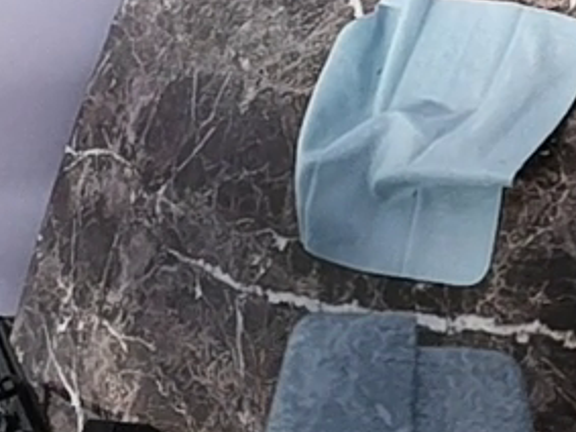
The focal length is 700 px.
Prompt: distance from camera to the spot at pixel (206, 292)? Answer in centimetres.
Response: Roughly 36.3 centimetres.

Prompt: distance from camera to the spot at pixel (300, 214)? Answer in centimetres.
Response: Roughly 28.7 centimetres.

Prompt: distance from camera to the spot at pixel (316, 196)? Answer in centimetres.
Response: Roughly 28.0 centimetres.

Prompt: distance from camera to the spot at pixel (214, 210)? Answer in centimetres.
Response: Roughly 37.7 centimetres.

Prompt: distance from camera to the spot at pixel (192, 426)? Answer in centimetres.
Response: Roughly 34.6 centimetres.

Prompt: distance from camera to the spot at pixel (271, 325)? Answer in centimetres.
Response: Roughly 31.3 centimetres.

